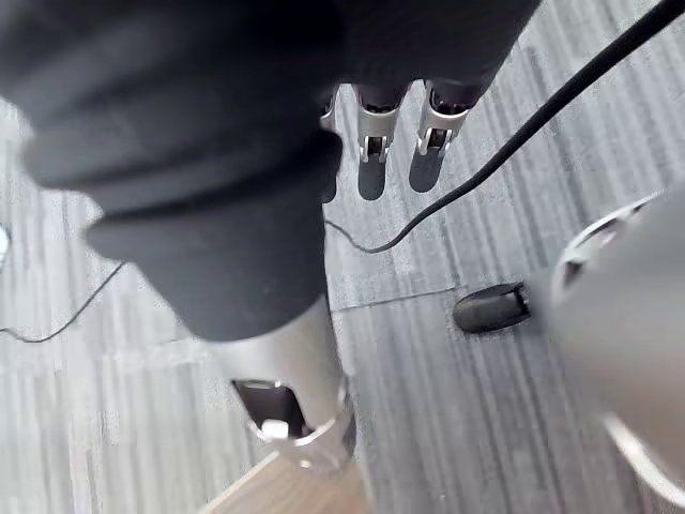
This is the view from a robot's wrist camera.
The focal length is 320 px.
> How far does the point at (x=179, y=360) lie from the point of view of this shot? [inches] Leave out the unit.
30.7
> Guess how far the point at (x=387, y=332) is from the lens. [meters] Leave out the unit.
0.610
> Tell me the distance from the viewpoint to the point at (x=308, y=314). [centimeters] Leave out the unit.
8.5
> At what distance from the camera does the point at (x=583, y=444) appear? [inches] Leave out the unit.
19.4
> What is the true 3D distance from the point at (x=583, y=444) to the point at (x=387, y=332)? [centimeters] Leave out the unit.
33.8
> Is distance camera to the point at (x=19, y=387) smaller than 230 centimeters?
yes
